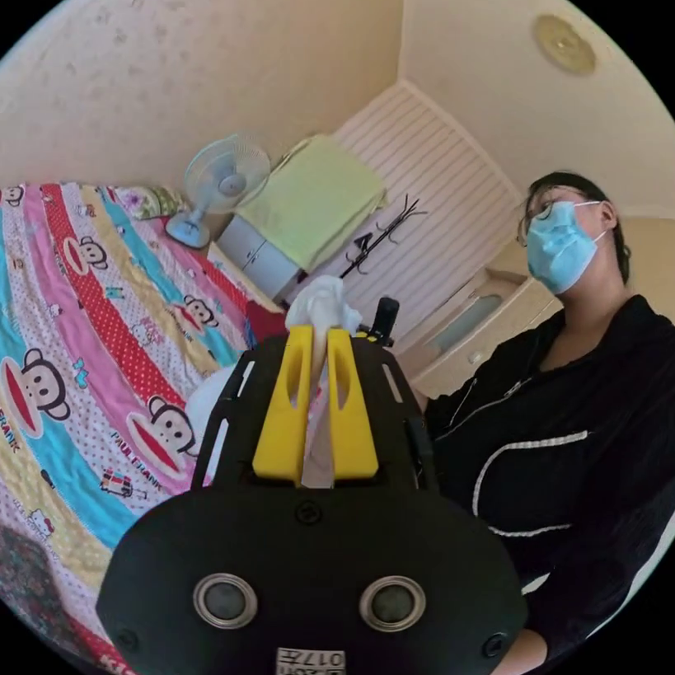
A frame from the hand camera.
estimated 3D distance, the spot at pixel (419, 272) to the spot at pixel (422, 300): 0.35 meters
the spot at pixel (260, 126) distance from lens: 1.25 meters
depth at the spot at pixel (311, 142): 1.80 meters
